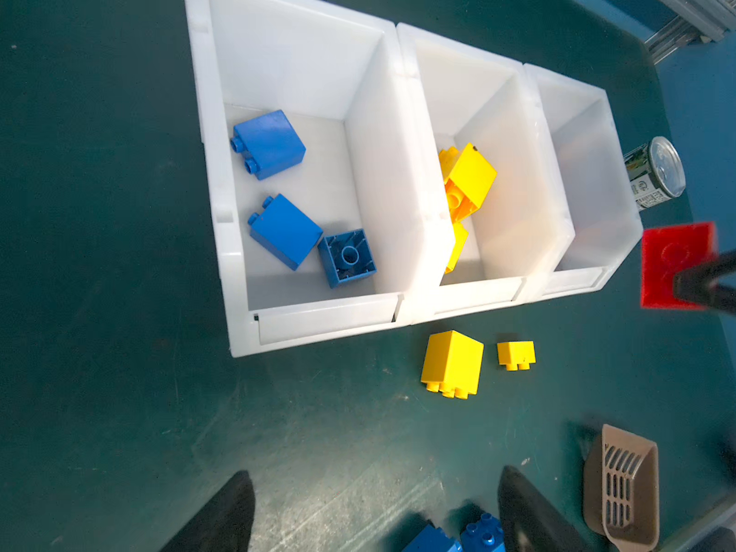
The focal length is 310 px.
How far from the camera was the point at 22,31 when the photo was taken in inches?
7.68

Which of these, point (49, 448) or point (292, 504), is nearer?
point (49, 448)

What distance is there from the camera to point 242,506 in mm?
80

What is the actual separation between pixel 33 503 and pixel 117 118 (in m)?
0.202

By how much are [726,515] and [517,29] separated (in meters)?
0.648

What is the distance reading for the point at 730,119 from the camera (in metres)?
0.496

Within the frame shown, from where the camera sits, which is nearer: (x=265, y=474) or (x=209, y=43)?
(x=209, y=43)

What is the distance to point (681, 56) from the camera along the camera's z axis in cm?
55.0

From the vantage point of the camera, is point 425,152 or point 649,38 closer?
point 425,152

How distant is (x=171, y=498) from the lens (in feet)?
0.552

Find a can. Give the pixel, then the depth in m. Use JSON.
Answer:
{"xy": [655, 174], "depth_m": 0.364}

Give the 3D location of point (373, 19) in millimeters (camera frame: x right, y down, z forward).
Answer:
(4, -151, 206)

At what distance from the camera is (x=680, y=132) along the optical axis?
54.3 centimetres

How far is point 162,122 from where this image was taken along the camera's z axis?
0.699 feet

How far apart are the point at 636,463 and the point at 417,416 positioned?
27.6 cm

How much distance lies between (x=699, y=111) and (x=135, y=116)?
79.5 cm

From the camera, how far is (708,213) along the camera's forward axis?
0.506 m

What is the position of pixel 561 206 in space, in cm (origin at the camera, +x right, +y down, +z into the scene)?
(15.0, -4.9, 23.8)
